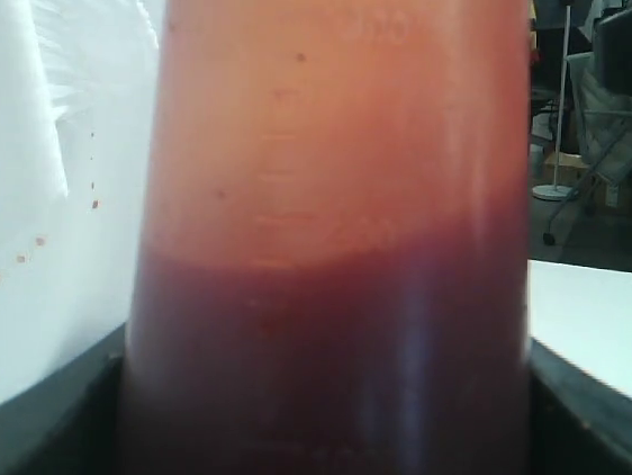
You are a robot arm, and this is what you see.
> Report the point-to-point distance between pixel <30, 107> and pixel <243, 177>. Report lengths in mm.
It's about 356 mm.
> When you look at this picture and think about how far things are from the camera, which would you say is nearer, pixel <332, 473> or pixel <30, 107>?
pixel <332, 473>
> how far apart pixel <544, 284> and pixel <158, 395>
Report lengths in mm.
Approximately 589 mm.
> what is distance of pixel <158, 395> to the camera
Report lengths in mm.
Estimated at 82 mm.
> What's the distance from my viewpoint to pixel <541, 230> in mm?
2841 mm, roughly.
